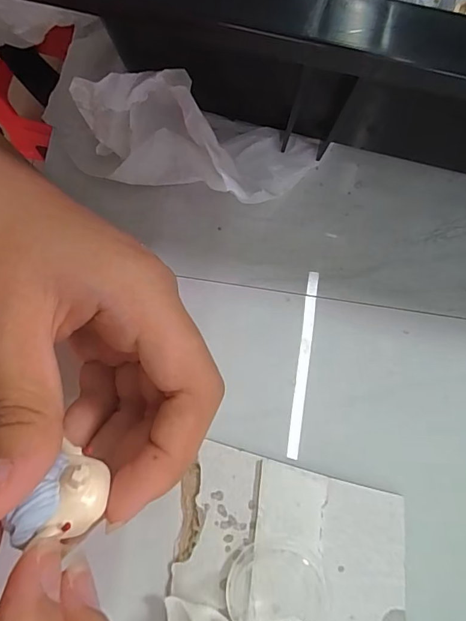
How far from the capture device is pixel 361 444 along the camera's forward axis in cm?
18.7

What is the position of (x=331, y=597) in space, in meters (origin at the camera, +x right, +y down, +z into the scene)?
(0.037, 0.105, 0.182)

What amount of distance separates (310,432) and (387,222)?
96 millimetres

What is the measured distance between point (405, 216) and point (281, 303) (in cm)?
6.8

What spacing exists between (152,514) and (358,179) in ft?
0.544

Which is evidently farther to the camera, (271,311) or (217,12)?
(271,311)

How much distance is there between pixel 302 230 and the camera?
0.620 ft

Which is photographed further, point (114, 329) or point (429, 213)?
point (429, 213)

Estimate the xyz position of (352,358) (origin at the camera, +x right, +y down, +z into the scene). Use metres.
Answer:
(0.051, 0.019, 0.189)

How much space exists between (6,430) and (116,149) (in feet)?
0.357

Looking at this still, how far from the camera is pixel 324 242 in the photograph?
0.621 ft

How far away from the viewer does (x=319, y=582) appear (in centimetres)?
18.1

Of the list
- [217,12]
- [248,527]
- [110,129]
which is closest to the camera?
[217,12]

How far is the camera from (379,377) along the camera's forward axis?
188mm

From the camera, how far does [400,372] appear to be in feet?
0.618

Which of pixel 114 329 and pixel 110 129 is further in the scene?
pixel 110 129

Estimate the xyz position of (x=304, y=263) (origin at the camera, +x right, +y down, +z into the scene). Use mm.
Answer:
(31, -22, 190)

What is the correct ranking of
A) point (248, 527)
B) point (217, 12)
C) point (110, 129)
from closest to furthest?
point (217, 12) → point (110, 129) → point (248, 527)

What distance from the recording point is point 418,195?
7.46 inches

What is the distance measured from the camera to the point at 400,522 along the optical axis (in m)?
0.185

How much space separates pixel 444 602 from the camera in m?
0.187

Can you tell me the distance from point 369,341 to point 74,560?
0.129 metres

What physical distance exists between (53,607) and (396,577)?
5.20 inches
